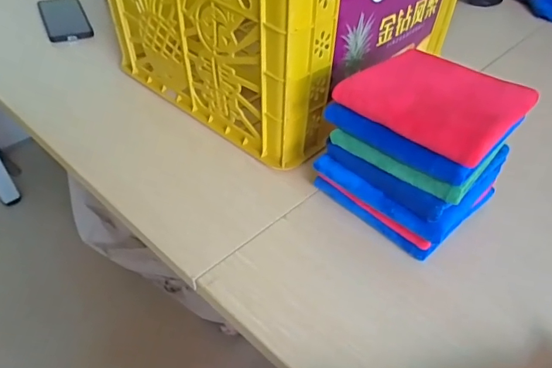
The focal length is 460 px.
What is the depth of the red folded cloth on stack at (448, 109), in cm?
48.9
